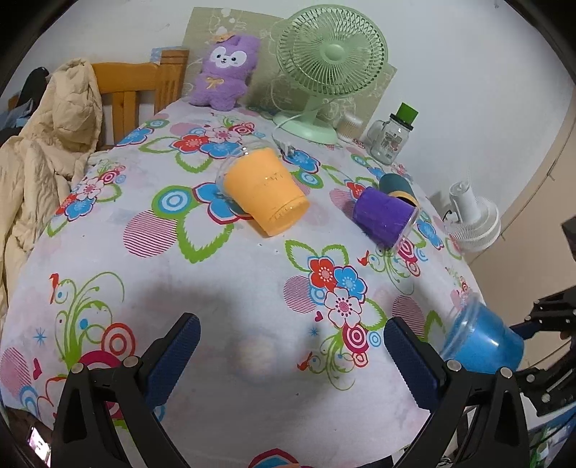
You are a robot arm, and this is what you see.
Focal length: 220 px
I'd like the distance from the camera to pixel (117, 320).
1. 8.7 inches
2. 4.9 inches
2. 4.9 inches
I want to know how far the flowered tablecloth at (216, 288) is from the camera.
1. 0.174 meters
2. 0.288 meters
1. 0.174 meters
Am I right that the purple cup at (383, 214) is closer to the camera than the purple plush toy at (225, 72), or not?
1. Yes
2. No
1. Yes
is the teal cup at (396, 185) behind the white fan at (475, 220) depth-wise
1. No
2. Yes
1. No
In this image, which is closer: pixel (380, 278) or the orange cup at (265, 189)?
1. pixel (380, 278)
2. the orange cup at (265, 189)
2. the orange cup at (265, 189)
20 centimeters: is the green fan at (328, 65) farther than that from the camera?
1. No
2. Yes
2. Yes
